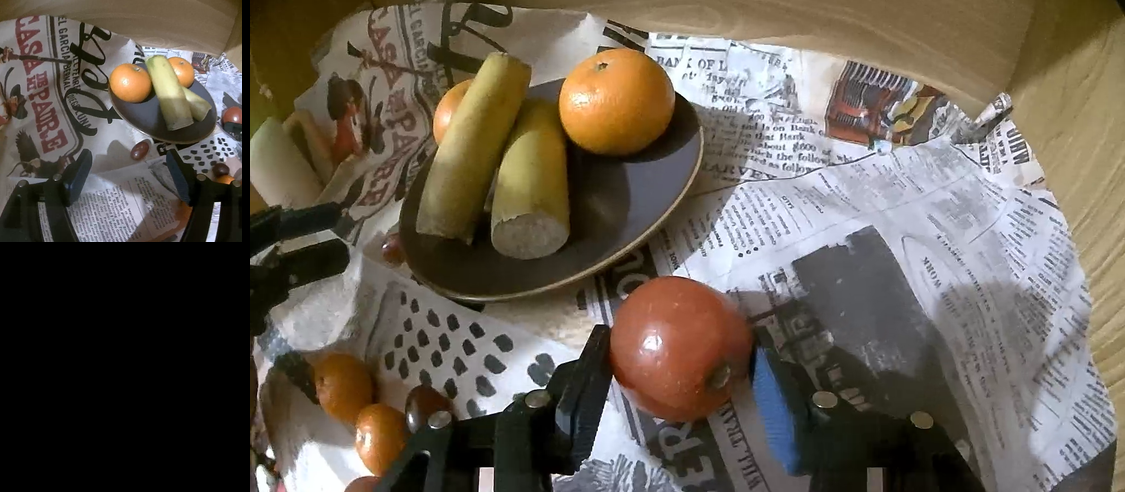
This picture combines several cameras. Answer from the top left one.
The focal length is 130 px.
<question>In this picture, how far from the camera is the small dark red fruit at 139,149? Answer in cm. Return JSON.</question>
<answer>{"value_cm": 14.9}</answer>
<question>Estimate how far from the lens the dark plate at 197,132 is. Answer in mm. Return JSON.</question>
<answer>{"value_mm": 172}</answer>
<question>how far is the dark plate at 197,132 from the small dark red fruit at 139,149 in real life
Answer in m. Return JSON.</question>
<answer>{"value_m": 0.092}</answer>
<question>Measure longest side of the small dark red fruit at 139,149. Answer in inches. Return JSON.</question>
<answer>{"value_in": 1.1}</answer>
